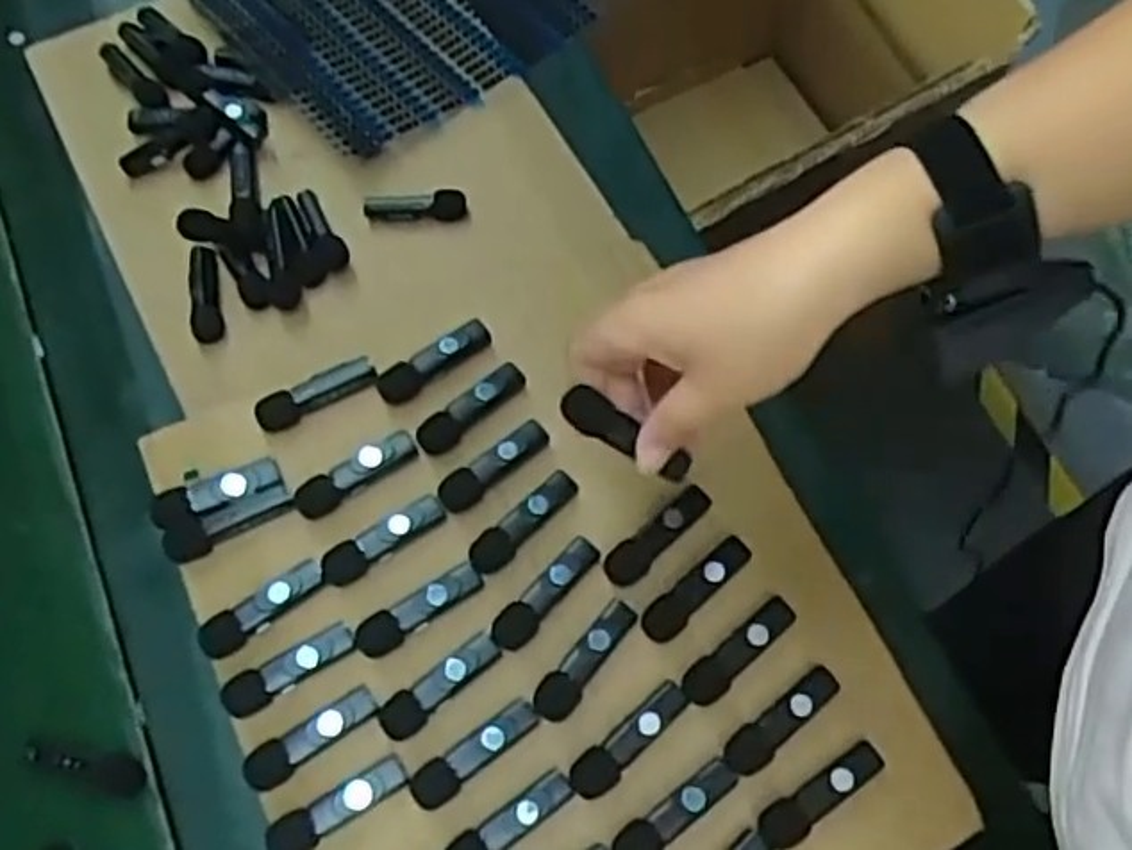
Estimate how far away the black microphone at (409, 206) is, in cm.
66.2
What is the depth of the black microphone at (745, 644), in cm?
49.1
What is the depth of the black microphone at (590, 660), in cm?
48.6
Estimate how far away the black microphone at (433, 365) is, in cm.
54.8
